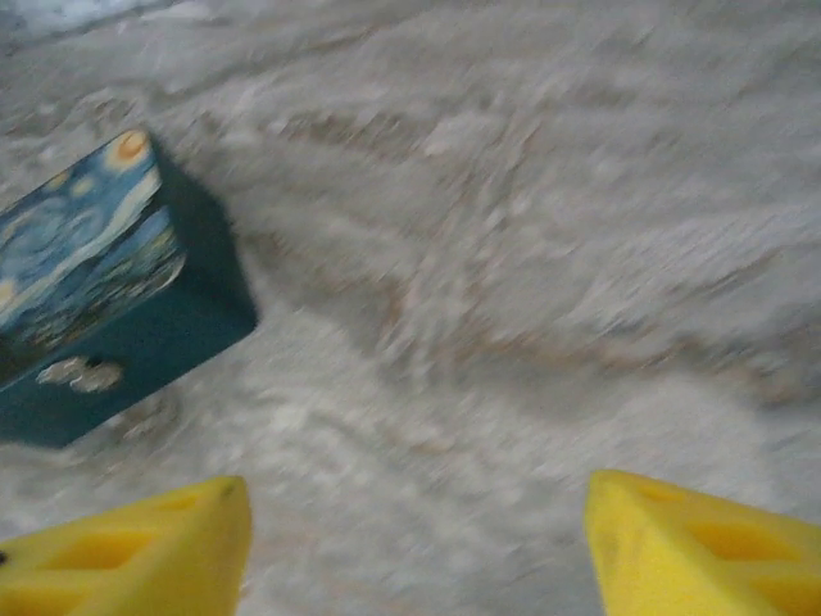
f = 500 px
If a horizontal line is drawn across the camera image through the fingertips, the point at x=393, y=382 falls above it.
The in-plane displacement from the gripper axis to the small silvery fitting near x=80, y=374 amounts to 178mm left and 73mm down.
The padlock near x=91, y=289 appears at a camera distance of 259mm.
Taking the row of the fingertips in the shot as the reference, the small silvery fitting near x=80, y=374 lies above it.
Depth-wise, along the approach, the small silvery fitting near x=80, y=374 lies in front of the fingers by 156mm.
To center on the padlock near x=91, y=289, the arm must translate left.
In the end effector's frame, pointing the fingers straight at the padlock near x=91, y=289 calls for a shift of 168mm left and 30mm down.
